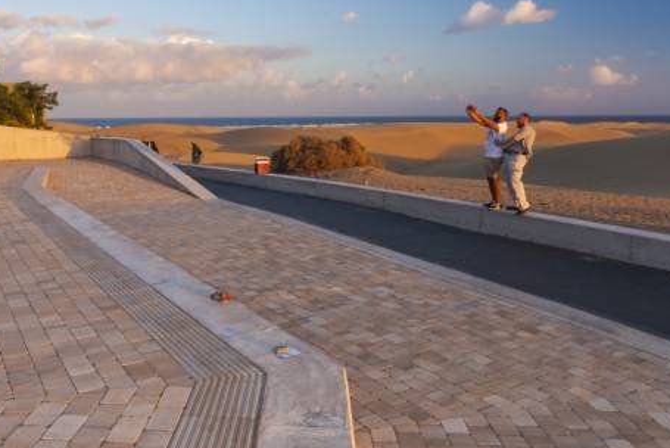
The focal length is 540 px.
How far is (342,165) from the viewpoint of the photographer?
2565 centimetres

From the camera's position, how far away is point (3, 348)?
4014 millimetres

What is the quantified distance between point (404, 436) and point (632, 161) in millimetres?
39132

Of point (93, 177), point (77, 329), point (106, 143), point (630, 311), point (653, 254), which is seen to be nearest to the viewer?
point (77, 329)

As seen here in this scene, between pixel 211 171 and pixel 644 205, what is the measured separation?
1402cm

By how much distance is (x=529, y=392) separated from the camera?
4093 millimetres

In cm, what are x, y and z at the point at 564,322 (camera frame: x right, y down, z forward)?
(215, 90, 552)

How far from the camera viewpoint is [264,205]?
12.8m

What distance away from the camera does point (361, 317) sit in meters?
5.36

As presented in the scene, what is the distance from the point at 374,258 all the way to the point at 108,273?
11.4 ft

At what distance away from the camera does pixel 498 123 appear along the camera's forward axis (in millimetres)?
9213

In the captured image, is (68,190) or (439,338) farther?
(68,190)

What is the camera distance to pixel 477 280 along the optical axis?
22.0 ft

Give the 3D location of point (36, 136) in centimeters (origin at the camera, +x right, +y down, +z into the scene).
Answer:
(-1150, -335, 1929)

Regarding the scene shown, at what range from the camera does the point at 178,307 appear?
16.7ft

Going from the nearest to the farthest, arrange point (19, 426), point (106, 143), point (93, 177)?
point (19, 426), point (93, 177), point (106, 143)

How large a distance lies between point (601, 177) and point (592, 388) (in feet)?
109

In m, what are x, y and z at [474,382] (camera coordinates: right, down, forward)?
(0.99, 1.13, 4.19)

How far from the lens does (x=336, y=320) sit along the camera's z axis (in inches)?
207

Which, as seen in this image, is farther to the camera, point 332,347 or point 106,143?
point 106,143

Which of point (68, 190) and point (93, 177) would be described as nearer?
point (68, 190)

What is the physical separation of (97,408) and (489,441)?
93.8 inches

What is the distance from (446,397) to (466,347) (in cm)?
90
